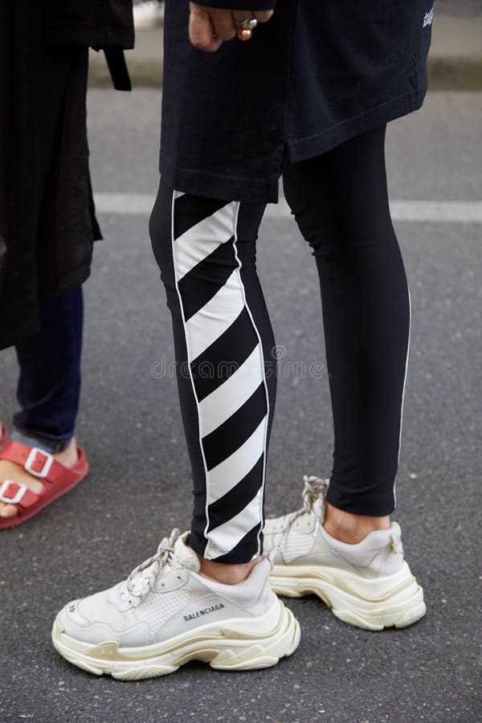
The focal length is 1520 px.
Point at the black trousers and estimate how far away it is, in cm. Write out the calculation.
Pixel: (247, 339)
Endpoints: (256, 554), (311, 159)
Apparent size = sqrt((311 - 256)**2 + (554 - 159)**2) = 399 px
Real size ~ 51.0 cm
Distance from the camera = focal length * real size / apparent size = 1520 * 51.0 / 399 = 194.3 cm
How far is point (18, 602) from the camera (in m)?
2.161
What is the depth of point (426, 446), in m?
2.608
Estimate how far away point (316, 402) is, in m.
2.775
